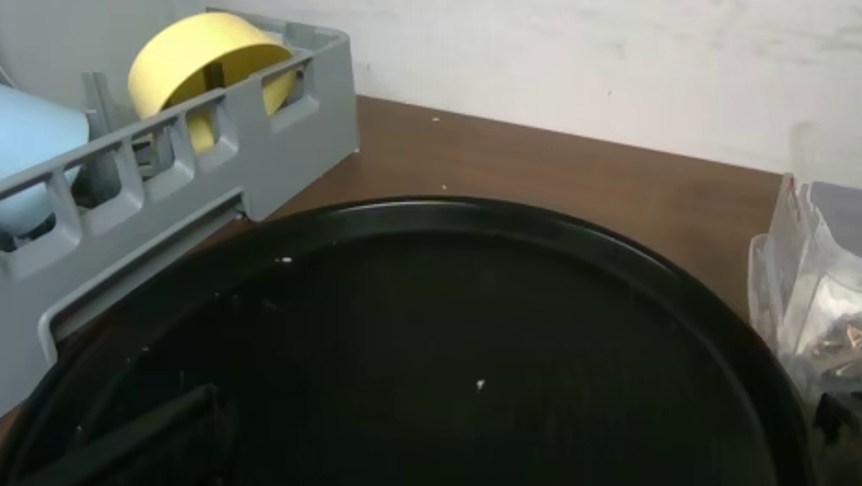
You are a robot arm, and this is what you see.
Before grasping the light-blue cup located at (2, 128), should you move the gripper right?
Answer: No.
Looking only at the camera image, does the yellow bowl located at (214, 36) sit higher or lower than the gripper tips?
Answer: Higher.
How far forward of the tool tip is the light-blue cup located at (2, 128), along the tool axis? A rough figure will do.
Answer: 22 centimeters.
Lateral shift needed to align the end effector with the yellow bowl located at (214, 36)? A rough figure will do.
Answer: Left: 21 centimeters.
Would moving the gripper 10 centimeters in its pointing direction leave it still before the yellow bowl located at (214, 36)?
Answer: Yes.
